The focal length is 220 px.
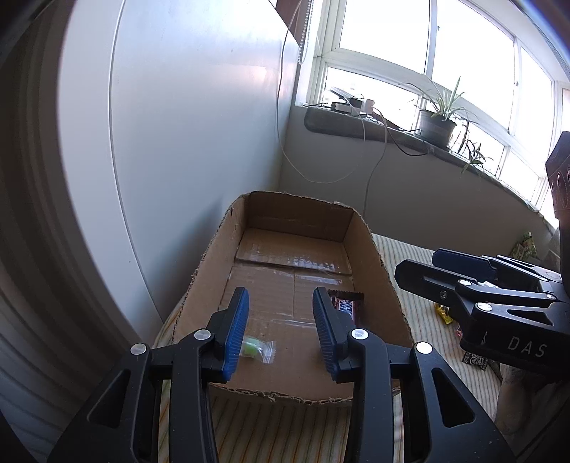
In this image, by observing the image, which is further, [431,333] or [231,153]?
[231,153]

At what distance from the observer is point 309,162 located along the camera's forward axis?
0.669 m

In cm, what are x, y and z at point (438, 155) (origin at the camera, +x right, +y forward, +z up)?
(51.4, 54.3, 26.4)

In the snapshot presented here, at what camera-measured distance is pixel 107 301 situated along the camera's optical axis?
0.115 meters

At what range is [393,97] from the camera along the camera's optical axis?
1057 millimetres

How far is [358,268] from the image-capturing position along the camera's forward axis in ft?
0.860

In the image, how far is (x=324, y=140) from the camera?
24.44 inches

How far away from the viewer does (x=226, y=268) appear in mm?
237

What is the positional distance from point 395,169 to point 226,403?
71.4 centimetres

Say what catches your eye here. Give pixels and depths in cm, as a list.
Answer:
- white wall panel (200, 118): 18.6 cm

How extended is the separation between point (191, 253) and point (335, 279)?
0.584 ft

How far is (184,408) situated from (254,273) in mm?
215

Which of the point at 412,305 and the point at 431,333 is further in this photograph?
the point at 412,305

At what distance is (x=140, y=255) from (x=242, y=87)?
25.0 centimetres

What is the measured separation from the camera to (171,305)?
212 mm

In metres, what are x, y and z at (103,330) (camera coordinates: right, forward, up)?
(-0.151, 0.128, -0.080)

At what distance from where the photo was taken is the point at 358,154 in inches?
24.29

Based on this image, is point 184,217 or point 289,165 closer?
point 184,217
